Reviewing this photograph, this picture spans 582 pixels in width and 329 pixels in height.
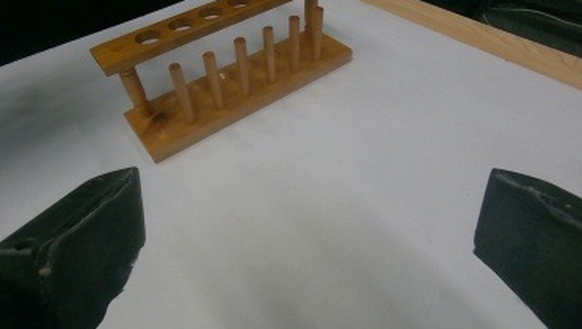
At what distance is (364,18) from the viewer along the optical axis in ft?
1.49

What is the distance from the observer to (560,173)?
0.28 meters

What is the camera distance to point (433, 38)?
415 millimetres

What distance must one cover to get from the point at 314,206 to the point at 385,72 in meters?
0.19

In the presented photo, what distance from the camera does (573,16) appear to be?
5.312ft

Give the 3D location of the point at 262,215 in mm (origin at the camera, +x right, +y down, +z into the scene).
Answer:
(-22, 39, 260)

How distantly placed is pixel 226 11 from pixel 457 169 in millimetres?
238

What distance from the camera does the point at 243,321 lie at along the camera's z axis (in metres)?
0.21

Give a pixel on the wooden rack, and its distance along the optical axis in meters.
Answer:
(225, 60), 0.397 meters

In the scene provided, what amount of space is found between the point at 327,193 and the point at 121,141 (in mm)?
198

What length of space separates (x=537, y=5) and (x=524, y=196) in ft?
7.00

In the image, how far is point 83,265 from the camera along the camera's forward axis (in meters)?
0.06

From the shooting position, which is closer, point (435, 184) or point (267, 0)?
point (435, 184)

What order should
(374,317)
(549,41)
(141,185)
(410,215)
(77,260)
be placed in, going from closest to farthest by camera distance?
(77,260)
(374,317)
(410,215)
(141,185)
(549,41)

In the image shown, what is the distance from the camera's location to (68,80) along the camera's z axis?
0.38m

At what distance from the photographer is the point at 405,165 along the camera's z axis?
28.9 cm

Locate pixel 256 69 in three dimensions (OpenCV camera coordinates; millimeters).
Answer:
(-37, -100, 356)
